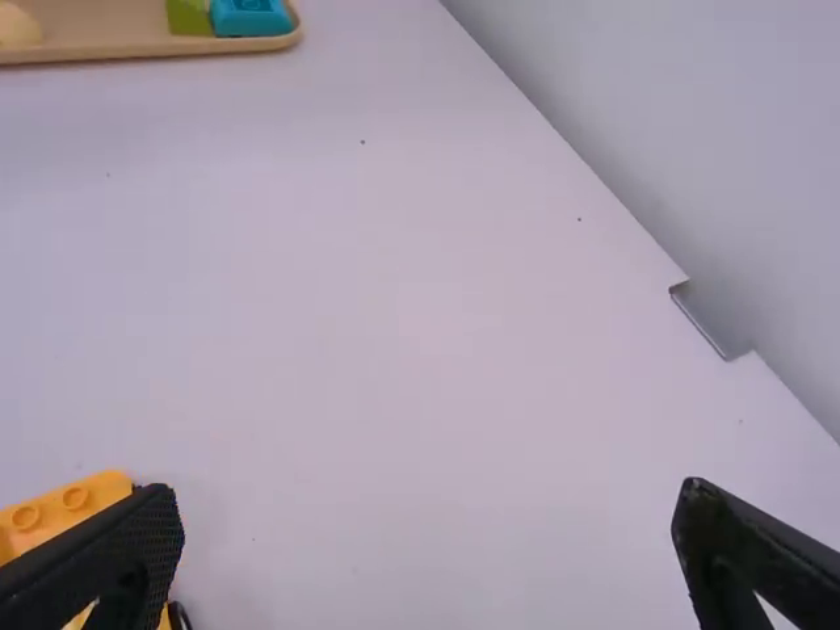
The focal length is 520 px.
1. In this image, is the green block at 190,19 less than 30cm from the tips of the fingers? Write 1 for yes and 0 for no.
0
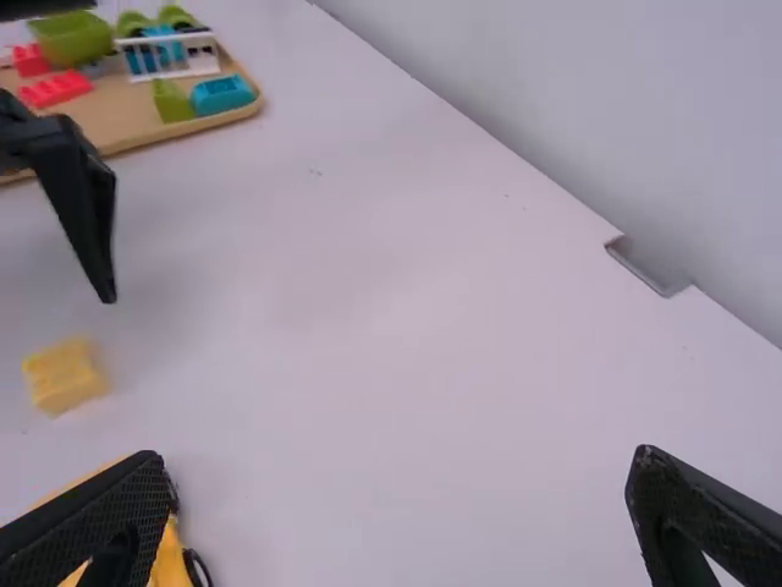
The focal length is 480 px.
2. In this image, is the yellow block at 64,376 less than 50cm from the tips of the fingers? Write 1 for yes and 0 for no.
1
